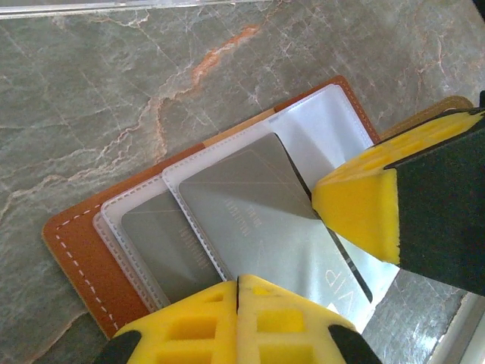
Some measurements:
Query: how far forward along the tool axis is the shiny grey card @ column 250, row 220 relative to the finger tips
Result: Around 1.0 in
